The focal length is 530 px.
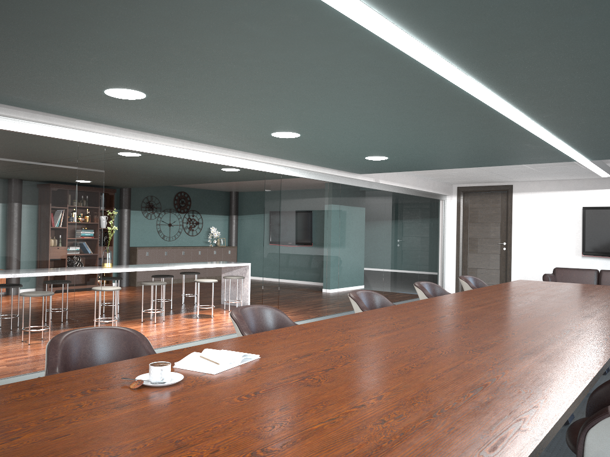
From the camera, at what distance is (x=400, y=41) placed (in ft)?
7.47

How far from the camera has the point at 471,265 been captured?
10045mm

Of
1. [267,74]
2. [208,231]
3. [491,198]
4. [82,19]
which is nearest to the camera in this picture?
[82,19]

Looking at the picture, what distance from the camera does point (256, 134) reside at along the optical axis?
457cm

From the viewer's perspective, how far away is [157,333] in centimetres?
605

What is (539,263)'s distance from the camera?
927 cm

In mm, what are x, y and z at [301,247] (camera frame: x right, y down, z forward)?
(-41, 241, 6581)

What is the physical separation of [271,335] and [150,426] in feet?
3.86

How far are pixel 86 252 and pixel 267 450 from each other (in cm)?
359

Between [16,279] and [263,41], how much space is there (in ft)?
8.93

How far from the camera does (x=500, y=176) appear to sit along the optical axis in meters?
8.72

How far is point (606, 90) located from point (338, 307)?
15.8ft

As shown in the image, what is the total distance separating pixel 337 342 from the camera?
2.31 metres

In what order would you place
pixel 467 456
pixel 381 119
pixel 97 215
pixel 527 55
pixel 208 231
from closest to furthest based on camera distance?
pixel 467 456
pixel 527 55
pixel 381 119
pixel 97 215
pixel 208 231

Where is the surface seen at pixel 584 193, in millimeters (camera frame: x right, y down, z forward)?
(4693, -585, 8864)

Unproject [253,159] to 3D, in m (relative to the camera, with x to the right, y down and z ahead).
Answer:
(-0.56, -0.75, 5.73)

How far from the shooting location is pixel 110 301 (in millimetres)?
8600

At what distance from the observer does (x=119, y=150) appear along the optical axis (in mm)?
5661

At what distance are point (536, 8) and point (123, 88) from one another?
7.59 feet

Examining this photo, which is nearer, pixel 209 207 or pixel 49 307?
pixel 49 307

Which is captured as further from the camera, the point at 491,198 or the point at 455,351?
the point at 491,198

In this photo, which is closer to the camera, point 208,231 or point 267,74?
point 267,74

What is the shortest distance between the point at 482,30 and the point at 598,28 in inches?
18.0
